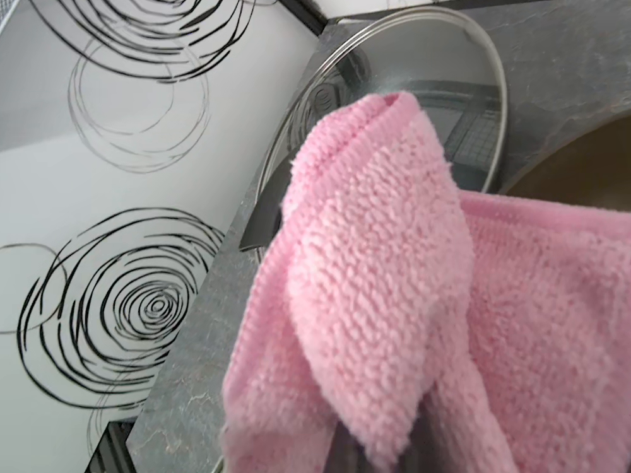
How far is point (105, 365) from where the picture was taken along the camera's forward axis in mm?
759

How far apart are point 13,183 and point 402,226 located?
68.4cm

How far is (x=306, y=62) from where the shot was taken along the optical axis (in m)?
0.795

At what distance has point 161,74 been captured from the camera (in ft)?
2.222

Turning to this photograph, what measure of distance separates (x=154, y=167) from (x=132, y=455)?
1.313 feet

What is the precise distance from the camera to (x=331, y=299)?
0.082 meters

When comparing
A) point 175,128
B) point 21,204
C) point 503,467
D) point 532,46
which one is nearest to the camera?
point 503,467

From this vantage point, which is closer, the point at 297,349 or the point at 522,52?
the point at 297,349

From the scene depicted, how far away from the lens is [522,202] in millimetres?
111

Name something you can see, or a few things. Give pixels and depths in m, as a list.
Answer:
- pink cloth (380, 299): 0.080 m

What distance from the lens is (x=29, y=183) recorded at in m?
0.635

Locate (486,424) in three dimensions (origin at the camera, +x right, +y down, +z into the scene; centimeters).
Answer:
(3.4, 3.4, 8.3)

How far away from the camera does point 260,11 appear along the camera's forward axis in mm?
726

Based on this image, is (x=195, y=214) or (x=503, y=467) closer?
(x=503, y=467)

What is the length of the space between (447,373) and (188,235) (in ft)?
2.382

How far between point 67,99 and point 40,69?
4.4cm

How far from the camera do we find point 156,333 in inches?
31.02

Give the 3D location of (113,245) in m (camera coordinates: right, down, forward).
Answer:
(-0.301, 0.006, 0.713)
